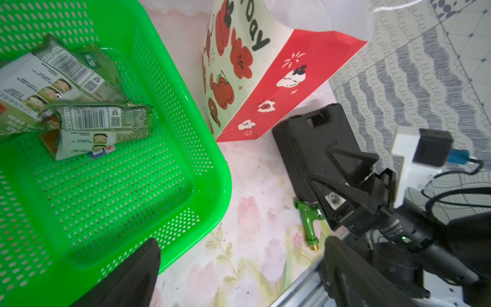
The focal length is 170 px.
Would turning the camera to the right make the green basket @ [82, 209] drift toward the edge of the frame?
Yes.
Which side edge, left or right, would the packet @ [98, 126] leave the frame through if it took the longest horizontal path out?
Right.
